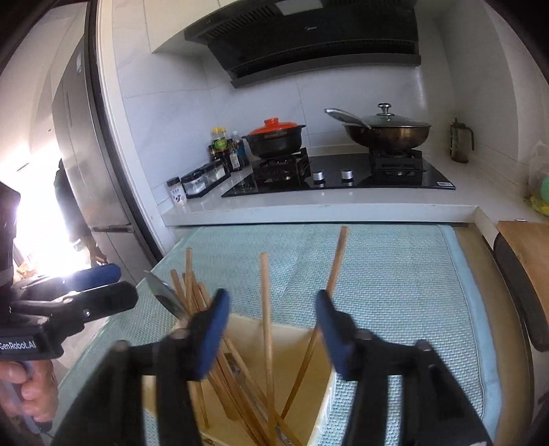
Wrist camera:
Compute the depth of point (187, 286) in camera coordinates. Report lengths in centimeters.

Estimated at 20 cm.

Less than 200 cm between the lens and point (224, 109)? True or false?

True

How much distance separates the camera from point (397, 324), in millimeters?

Somewhere near 250 mm.

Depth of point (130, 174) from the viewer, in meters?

Close to 0.60 m.

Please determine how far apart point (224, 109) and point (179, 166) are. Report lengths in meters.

Just about 0.45 m.

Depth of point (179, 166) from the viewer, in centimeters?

Point (179, 166) sits about 82 cm away.

